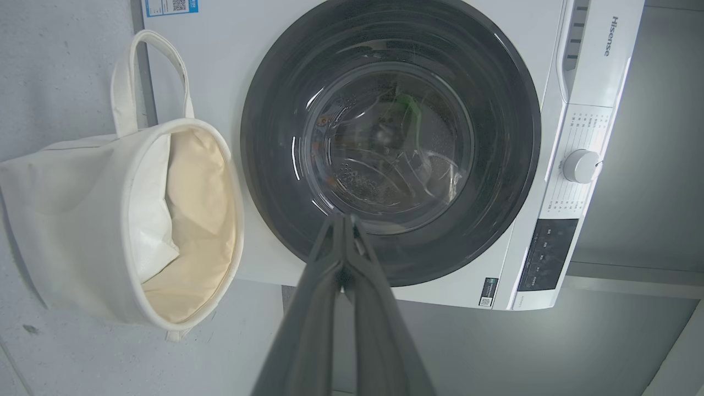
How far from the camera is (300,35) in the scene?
0.39 m

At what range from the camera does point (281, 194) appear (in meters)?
0.48

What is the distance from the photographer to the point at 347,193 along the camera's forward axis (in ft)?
1.63

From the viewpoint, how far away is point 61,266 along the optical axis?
291mm
